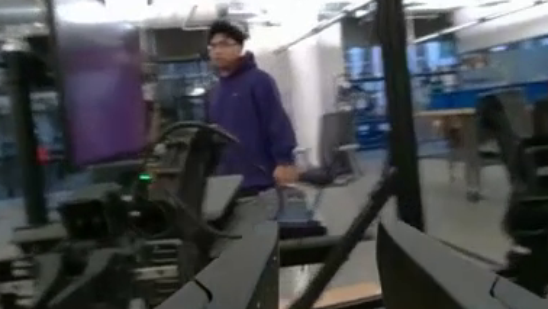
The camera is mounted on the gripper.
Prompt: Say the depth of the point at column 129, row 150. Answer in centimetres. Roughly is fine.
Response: 126cm.

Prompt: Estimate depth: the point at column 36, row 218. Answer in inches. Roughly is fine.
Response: 41in.

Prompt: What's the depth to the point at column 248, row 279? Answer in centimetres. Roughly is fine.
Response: 8cm.

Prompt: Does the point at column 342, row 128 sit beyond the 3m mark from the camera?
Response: Yes.

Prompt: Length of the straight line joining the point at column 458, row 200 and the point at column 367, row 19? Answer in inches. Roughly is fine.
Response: 87in.

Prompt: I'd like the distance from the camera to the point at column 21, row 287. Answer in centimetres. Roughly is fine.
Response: 45cm.

